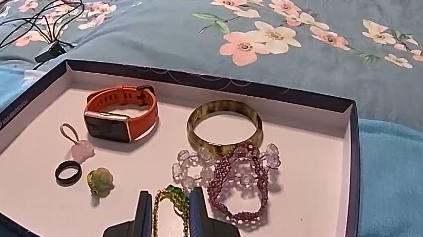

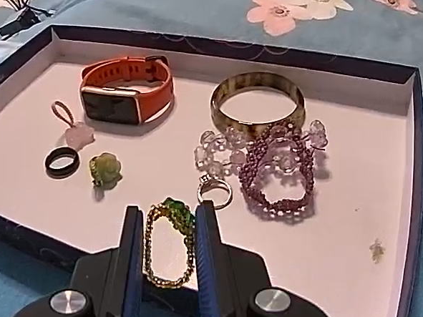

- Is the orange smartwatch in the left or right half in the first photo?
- Left.
